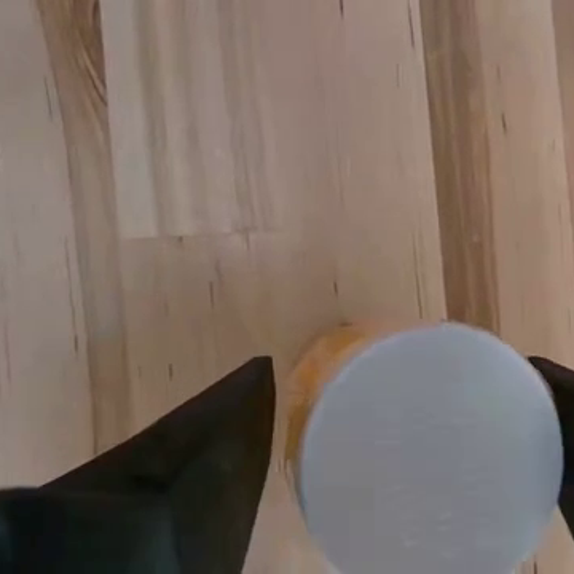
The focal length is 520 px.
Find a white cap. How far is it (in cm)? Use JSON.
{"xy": [429, 477], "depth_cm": 8.1}
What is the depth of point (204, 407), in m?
0.080
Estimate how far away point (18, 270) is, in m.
0.127
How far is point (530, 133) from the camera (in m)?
0.158
